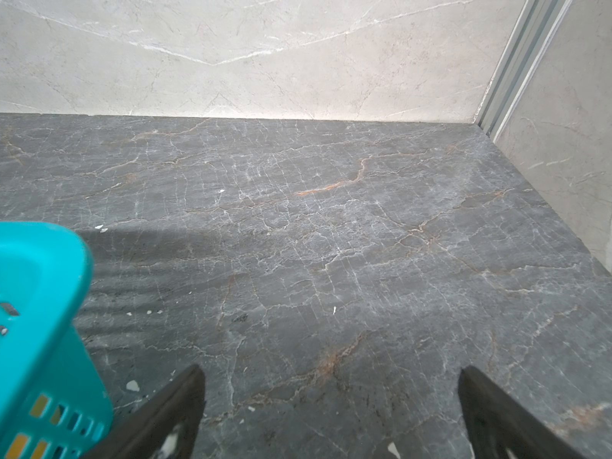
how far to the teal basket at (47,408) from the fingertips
9.9 cm

